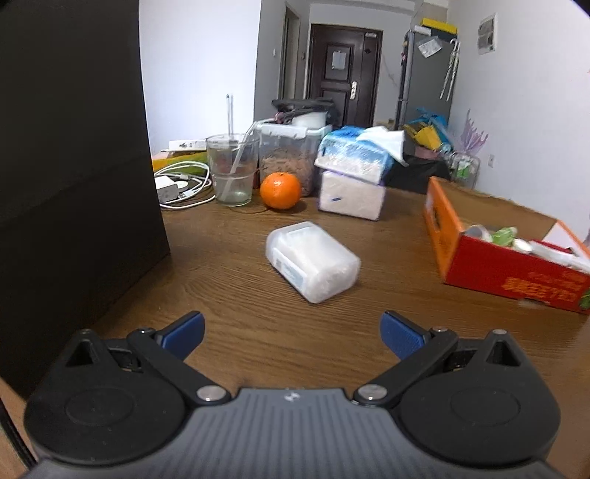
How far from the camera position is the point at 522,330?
0.762ft

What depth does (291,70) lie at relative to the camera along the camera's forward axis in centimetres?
339.6

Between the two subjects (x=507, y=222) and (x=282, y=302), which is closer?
(x=282, y=302)

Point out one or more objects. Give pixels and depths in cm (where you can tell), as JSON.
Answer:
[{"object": "glass", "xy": [232, 170]}, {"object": "large dark box", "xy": [74, 166], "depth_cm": 16.6}, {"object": "translucent white plastic box", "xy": [312, 261], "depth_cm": 26.9}, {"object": "red box", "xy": [513, 273], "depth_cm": 26.0}, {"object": "food container", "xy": [291, 155], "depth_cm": 45.2}]

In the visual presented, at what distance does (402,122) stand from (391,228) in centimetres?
269.5

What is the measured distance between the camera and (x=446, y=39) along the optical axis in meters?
1.970

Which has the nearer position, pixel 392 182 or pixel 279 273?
pixel 279 273

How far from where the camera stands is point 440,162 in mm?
1397

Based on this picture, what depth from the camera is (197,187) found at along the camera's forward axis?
1.607 ft

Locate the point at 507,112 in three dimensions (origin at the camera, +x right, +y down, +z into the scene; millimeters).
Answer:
(1393, -868, 1226)

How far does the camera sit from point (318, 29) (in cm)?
350.6

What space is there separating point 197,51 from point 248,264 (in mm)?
2884

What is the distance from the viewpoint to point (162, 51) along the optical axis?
2208mm

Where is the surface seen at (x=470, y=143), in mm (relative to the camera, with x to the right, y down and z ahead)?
(1485, -854, 1854)

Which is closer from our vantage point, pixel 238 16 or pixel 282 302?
pixel 282 302

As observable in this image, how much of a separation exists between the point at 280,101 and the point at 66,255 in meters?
0.411

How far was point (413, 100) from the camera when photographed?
244.1 centimetres

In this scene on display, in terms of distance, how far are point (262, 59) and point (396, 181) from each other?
1965mm
